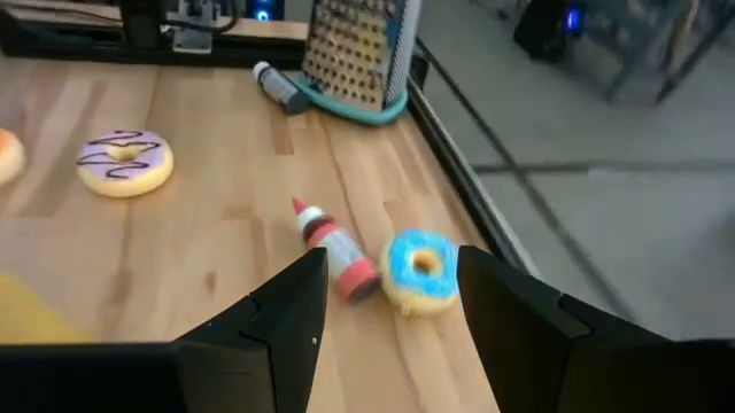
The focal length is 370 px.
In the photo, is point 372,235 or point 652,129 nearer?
point 372,235

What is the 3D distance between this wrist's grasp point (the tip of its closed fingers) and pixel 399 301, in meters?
0.223

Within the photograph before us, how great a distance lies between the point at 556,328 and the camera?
2.46 inches

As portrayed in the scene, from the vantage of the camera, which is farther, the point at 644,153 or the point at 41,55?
the point at 644,153

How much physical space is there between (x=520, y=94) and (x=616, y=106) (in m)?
0.781

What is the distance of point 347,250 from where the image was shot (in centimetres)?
32.2

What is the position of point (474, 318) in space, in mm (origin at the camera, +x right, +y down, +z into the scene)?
(29, 29, 96)

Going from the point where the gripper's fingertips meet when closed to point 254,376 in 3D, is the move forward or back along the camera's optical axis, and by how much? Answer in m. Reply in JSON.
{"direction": "back", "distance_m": 0.056}

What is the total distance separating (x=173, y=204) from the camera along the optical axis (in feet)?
1.187

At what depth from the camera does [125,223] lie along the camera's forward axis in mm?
337

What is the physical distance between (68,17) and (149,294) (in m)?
0.500

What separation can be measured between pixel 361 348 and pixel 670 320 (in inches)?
65.10

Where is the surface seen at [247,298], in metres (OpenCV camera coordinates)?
(-0.023, 0.018, 0.074)

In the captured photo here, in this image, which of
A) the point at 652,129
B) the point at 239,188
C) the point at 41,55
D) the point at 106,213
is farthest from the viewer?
the point at 652,129

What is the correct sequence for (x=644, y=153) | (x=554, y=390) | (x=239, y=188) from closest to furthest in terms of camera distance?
1. (x=554, y=390)
2. (x=239, y=188)
3. (x=644, y=153)

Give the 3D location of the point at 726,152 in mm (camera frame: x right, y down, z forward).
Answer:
(2444, -371, 2496)

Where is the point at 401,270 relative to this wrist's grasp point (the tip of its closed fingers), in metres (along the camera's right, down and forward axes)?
(0.022, 0.037, 0.217)

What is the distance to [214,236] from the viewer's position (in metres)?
0.346

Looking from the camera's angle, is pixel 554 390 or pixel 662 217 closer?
pixel 554 390

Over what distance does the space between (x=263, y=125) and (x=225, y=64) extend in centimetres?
15.2

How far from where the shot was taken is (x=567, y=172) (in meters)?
1.993

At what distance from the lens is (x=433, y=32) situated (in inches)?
119.53

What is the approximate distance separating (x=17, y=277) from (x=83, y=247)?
0.148 feet

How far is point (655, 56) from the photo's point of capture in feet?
9.438

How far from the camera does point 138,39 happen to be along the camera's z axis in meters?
0.500

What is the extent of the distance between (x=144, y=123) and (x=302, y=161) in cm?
19.1

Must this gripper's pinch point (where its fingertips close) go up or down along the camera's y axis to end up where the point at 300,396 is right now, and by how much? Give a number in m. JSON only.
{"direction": "down", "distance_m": 0.020}
